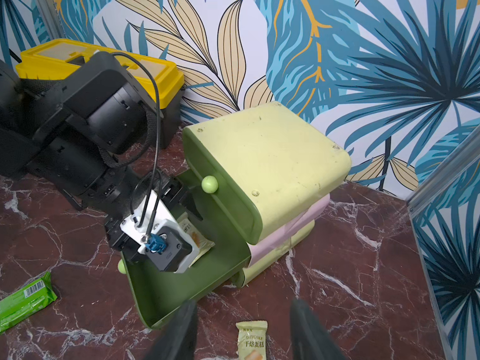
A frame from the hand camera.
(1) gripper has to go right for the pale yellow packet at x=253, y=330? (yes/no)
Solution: yes
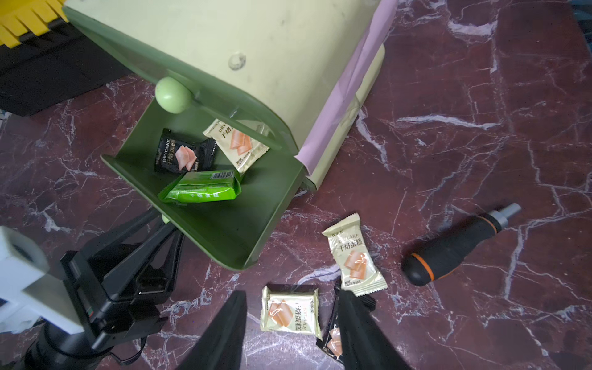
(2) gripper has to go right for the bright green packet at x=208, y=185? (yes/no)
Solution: no
